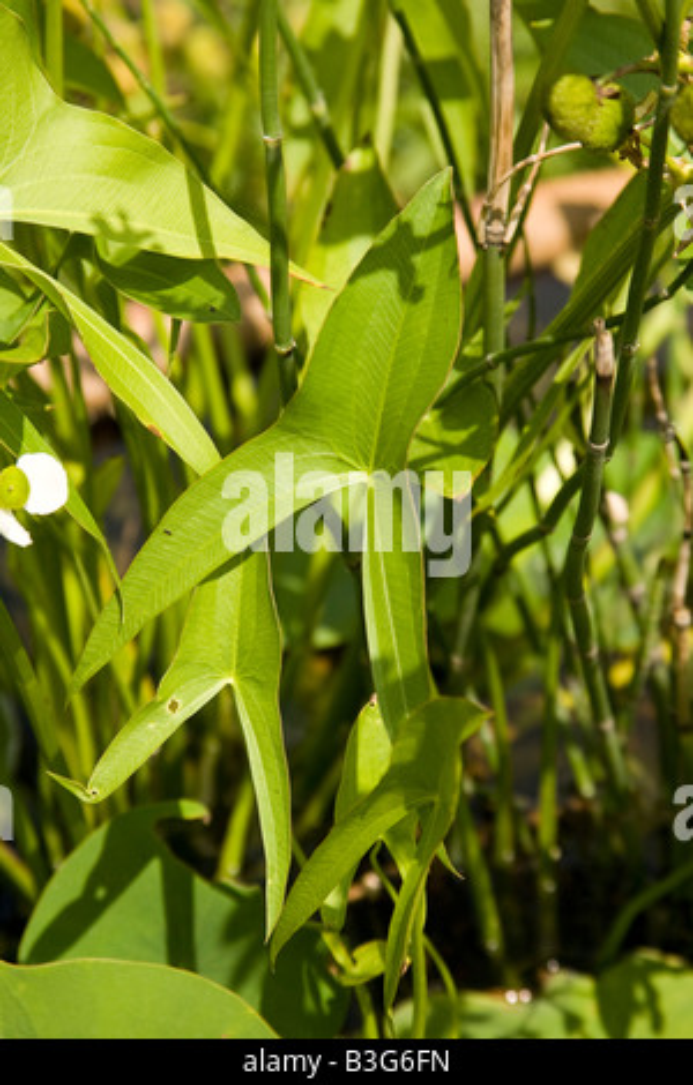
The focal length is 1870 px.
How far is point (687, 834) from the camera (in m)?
0.655
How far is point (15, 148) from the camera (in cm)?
47.9
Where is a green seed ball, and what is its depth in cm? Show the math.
Pixel: (590, 111)
Endpoints: (548, 98), (631, 128)
Size in pixels = √((631 - 548)² + (128 - 98)²) = 88 px
True size ≈ 2.0 cm
Distance from the camera = focal length × true size / size in pixels = 1870 × 2.0 / 88 = 42.5 cm
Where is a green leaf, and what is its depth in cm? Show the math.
Pixel: (324, 416)
Endpoints: (79, 684), (453, 227)
Size in pixels = √((453 - 79)² + (684 - 227)²) = 591 px
True size ≈ 14.7 cm
Distance from the camera = focal length × true size / size in pixels = 1870 × 14.7 / 591 = 46.5 cm
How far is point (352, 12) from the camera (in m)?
0.675
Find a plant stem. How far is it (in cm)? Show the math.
Pixel: (578, 557)
Endpoints: (601, 322), (620, 792)
Size in pixels = √((620 - 601)² + (792 - 322)²) = 470 px
True size ≈ 13.5 cm
Distance from the camera = focal length × true size / size in pixels = 1870 × 13.5 / 470 = 53.7 cm
